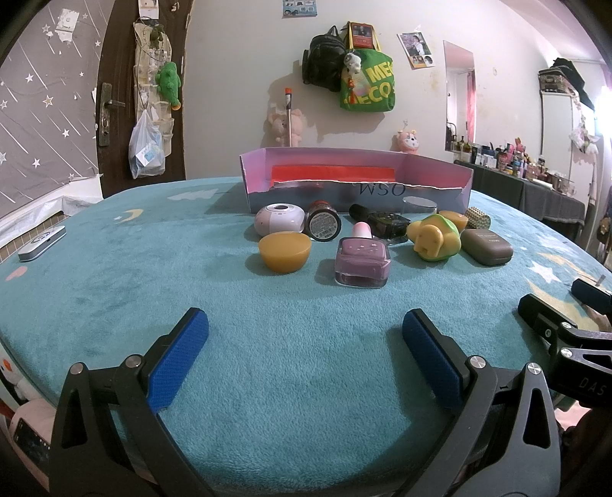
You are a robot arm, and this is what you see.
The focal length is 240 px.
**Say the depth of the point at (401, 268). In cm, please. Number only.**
16.1

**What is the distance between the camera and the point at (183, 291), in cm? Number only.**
13.4

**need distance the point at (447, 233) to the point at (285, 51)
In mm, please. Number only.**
1466

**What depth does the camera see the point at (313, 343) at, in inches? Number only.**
4.0

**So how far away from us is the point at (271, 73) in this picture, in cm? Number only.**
111.8

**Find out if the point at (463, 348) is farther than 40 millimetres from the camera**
yes

